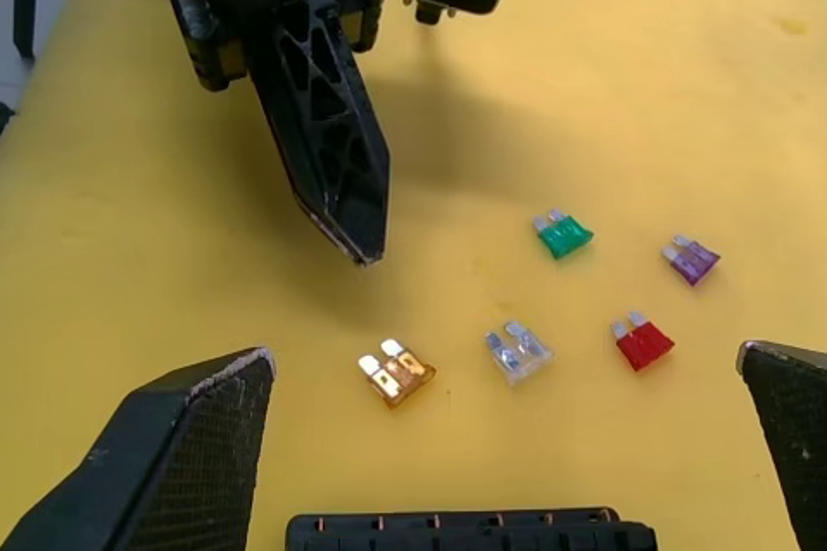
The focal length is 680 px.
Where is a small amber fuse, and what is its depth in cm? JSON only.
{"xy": [401, 375], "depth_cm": 20.7}
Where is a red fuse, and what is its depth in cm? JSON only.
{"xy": [646, 344], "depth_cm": 23.6}
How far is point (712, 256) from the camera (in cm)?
26.2
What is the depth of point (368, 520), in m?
0.182
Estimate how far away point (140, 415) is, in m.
0.072
